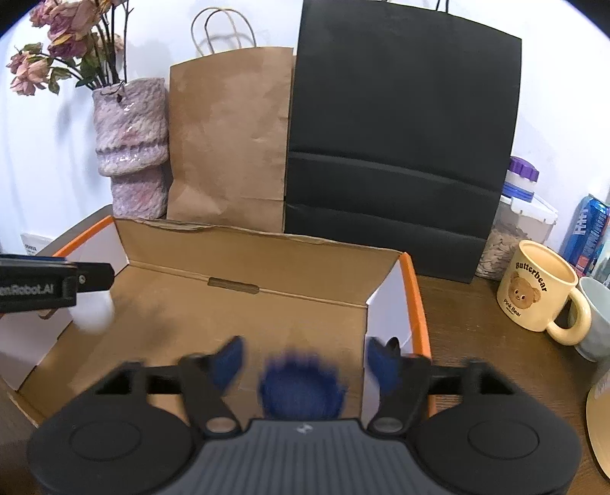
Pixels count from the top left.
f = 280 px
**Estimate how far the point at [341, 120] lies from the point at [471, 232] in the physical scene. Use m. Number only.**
0.198

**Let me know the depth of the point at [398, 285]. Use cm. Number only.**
22.0

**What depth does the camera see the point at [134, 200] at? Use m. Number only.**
0.385

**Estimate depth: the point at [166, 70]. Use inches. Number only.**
13.7

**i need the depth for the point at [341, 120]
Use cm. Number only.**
26.7

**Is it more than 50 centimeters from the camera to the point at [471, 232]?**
no

